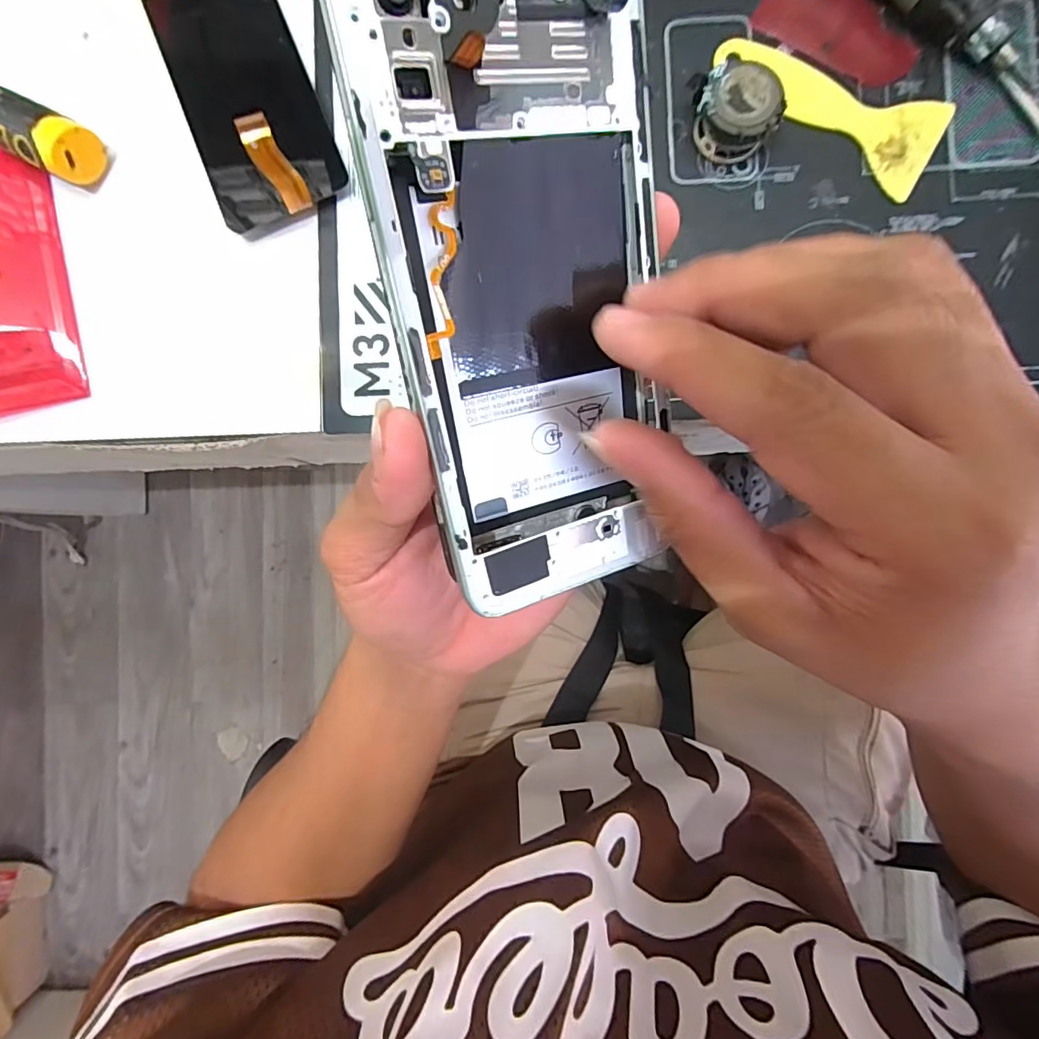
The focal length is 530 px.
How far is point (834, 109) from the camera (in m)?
0.273
